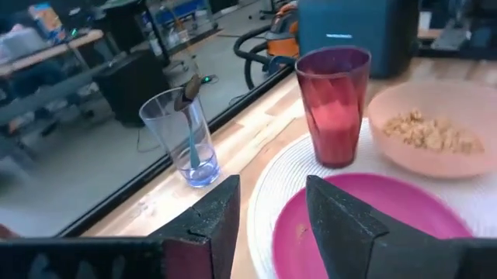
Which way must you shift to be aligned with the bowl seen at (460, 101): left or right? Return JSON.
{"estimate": "right"}
